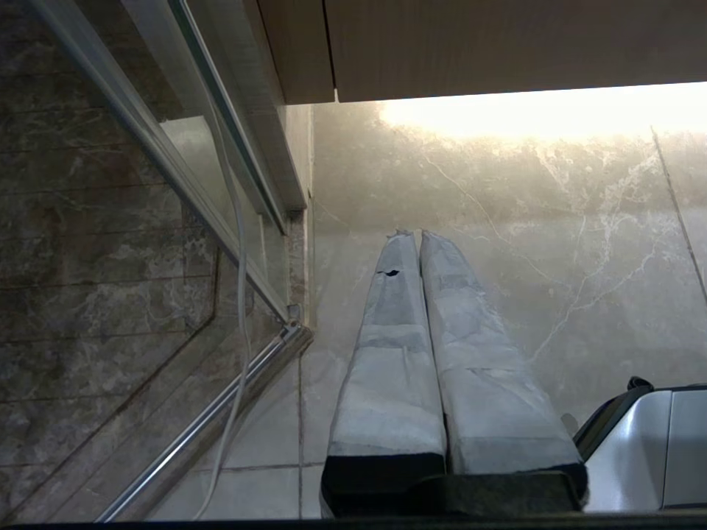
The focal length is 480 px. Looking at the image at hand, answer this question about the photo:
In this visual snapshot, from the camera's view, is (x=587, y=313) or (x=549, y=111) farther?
(x=549, y=111)

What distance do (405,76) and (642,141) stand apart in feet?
1.574

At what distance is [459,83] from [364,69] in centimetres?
11.3

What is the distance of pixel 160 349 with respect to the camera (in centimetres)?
62.8

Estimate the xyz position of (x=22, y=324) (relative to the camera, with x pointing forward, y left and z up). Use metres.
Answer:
(0.649, 0.448, -0.081)

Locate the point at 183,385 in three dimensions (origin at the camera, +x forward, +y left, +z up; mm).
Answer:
(603, 217, -154)

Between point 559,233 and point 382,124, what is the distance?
33.7 cm

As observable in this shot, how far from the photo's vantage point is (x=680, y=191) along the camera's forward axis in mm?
724

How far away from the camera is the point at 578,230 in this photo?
2.324 feet

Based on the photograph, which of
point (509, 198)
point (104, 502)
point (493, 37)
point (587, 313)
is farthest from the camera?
point (509, 198)

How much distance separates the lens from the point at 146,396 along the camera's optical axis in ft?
1.982

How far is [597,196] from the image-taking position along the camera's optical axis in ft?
2.388

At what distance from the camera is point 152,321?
25.42 inches

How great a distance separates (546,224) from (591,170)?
0.128 m

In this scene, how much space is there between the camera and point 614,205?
72.1cm

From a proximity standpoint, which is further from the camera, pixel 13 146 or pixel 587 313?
pixel 13 146

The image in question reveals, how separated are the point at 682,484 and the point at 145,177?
76.0cm

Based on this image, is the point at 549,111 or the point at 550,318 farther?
the point at 549,111

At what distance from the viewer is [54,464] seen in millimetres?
577

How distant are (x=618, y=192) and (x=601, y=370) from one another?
0.948 ft

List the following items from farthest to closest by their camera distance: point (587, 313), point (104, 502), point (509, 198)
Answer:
point (509, 198)
point (587, 313)
point (104, 502)

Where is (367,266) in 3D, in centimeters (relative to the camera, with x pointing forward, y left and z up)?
(70.2, -1.8, -0.4)

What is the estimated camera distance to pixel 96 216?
0.715 metres
